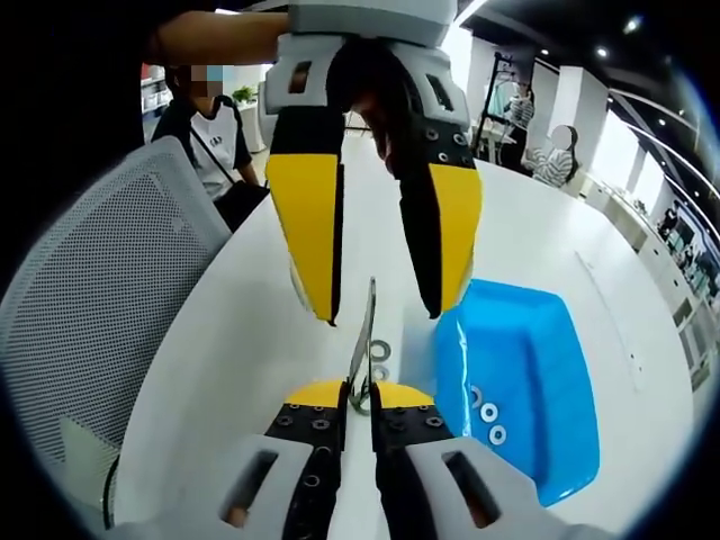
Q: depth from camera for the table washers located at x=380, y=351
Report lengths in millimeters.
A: I'd estimate 178 millimeters.
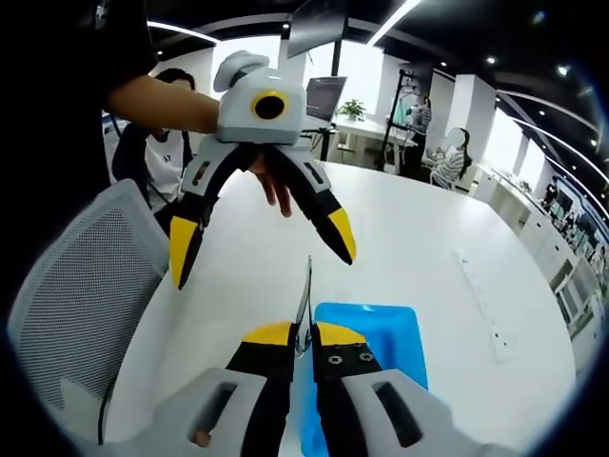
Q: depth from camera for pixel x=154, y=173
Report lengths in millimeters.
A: I'd estimate 593 millimeters.
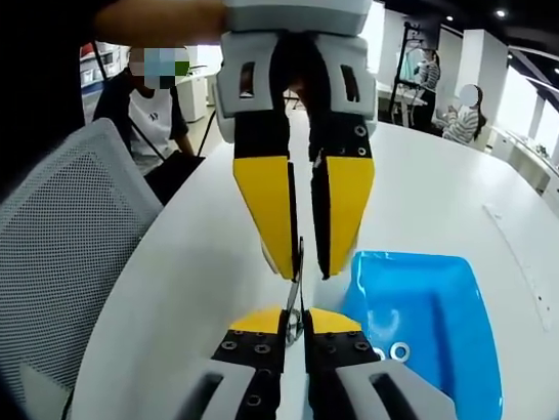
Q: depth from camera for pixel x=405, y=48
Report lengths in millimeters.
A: I'd estimate 1215 millimeters.
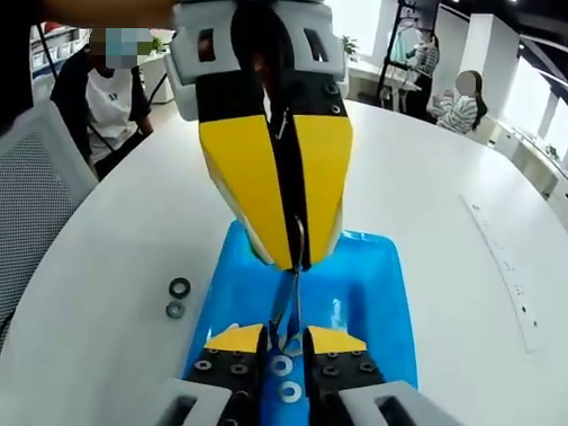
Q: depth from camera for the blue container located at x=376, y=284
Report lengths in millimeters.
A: I'd estimate 169 millimeters.
